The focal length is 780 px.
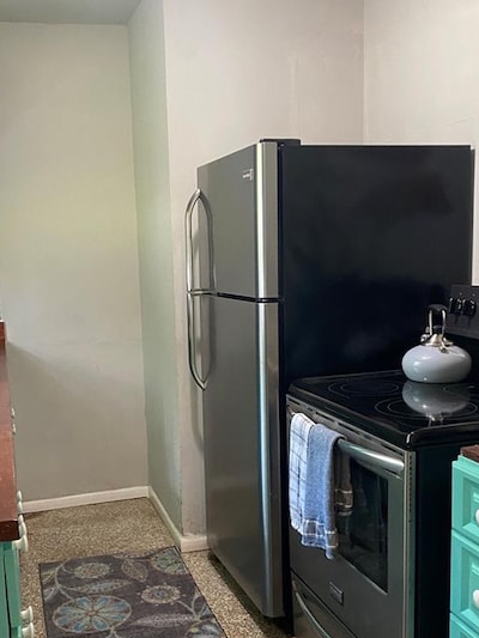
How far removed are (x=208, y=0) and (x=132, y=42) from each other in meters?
0.68

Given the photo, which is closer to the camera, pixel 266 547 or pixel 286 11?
pixel 266 547

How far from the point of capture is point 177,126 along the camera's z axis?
3227 millimetres

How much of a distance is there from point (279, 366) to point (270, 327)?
5.4 inches

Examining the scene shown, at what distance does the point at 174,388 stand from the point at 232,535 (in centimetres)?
75

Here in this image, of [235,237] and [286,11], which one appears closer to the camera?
[235,237]

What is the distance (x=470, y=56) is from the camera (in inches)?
105

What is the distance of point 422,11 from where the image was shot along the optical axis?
117 inches

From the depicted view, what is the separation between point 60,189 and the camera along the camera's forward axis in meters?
3.83

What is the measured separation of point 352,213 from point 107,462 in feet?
6.84

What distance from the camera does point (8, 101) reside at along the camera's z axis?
3725mm

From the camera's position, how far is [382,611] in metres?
1.94

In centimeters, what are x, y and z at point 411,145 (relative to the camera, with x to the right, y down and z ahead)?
(60, -61, 282)

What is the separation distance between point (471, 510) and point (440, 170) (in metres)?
1.33

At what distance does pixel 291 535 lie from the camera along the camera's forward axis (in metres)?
2.55

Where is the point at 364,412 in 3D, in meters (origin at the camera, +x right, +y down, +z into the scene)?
(0.33, 0.25, 2.06)

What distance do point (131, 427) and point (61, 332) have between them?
0.62 metres

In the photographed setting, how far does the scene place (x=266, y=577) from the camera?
2.62m

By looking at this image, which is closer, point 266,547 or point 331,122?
point 266,547

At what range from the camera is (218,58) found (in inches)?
128

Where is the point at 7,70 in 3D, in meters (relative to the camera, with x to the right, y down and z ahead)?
(-1.10, -1.18, 3.72)
